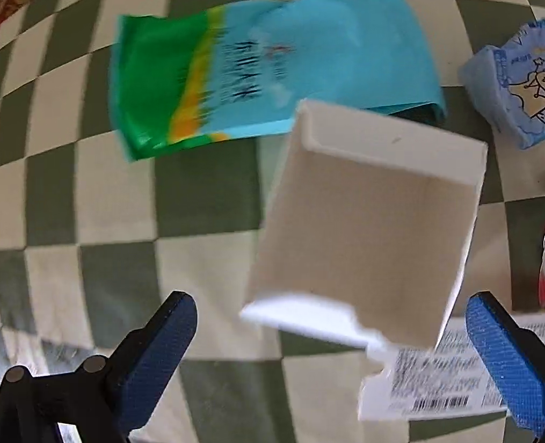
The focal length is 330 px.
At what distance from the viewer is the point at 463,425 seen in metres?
0.18

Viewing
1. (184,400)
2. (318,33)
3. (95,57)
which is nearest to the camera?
(318,33)

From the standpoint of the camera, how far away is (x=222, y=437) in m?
0.20

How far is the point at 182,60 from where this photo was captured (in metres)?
0.20

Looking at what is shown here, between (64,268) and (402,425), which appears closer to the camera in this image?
(402,425)

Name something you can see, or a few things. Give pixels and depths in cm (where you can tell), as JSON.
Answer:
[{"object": "teal bag", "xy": [268, 69], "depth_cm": 18.6}, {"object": "white box", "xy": [371, 219]}]

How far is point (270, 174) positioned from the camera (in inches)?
8.20

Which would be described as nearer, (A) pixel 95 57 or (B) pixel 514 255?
(B) pixel 514 255

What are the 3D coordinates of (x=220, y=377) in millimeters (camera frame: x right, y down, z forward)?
(-38, 104, 202)

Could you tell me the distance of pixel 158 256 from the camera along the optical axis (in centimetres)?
21.4

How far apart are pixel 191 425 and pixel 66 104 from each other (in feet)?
0.89

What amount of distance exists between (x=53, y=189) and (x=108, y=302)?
0.10 m

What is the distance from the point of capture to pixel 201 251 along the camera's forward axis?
0.21 meters

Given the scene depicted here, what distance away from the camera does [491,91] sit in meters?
0.17

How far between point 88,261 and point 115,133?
9.6cm

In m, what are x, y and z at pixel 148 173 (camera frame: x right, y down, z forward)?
(-0.087, -0.031, 0.216)

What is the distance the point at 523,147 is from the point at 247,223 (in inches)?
7.63

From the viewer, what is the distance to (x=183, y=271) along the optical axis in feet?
0.69
